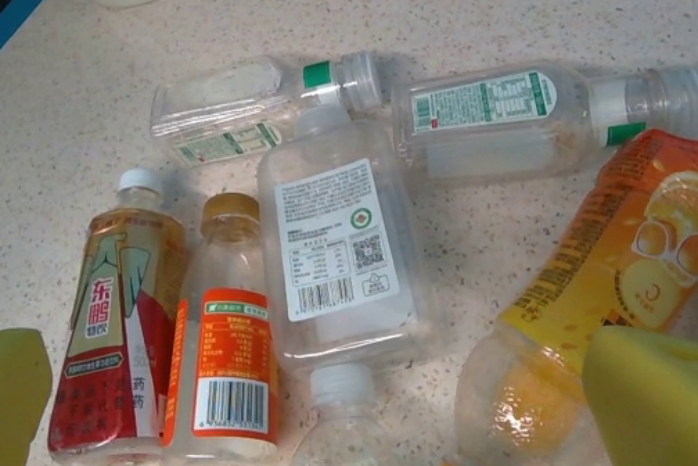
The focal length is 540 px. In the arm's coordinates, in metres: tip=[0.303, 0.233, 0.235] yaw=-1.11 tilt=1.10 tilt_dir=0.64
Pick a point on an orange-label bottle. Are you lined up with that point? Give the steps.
Orange-label bottle: at (226, 365)
Spot straight below the gripper: (450, 460)
Error right in the image: about -0.102 m
Error up in the image: about 0.044 m
Image right, in the arm's axes = (cos(yaw), sin(yaw)) = (cos(-1.11), sin(-1.11)) = (0.445, -0.896)
Image up, in the arm's axes = (-sin(yaw), cos(yaw)) = (0.896, 0.445)
Move = error right * image right + error up * image up = -0.102 * (0.445, -0.896) + 0.044 * (0.896, 0.445) = (-0.006, 0.111) m
Target = tip + move = (0.303, 0.233) + (-0.006, 0.111) = (0.297, 0.344) m
Distance to move = sqrt((-0.006)^2 + 0.111^2) = 0.111 m
Lined up (within 0.02 m)? 0.111 >= 0.02, so no
